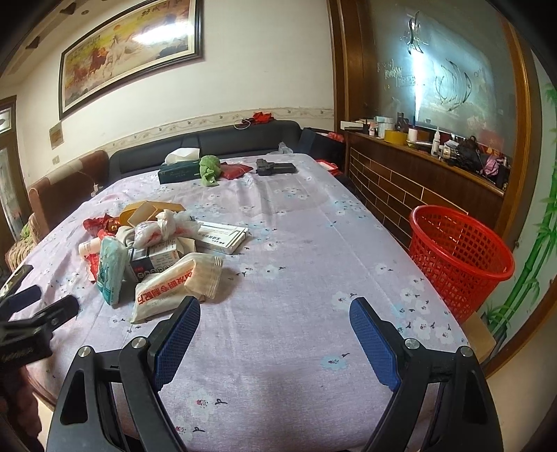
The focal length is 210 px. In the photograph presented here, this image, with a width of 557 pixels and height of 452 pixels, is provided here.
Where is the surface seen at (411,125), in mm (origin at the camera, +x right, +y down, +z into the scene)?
(608, -508, 706)

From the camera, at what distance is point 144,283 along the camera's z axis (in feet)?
0.661

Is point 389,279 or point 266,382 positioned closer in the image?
point 266,382

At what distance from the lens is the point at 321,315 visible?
7.88 inches

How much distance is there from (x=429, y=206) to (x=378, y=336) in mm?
345

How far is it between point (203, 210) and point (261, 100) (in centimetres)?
164.5

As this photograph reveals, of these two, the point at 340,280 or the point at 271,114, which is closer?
the point at 340,280

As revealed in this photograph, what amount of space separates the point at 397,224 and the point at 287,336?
81.5 centimetres

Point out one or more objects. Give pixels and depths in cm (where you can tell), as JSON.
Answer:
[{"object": "white bag", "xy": [174, 285], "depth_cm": 20.4}, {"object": "worktop", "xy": [296, 243], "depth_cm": 30.5}, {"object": "cloth", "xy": [209, 168], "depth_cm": 57.7}, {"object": "mesh basket", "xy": [459, 257]}]

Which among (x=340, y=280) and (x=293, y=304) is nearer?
(x=293, y=304)

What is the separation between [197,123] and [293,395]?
6.661 feet

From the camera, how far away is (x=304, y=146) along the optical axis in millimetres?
1406

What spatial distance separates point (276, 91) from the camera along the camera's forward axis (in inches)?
60.63

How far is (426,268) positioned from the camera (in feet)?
0.776

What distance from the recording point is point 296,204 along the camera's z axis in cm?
42.3

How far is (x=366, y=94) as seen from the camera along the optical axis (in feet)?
3.689

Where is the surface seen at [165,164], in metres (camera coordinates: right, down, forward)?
(-0.365, -0.252, 0.616)

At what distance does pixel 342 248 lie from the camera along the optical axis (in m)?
0.287
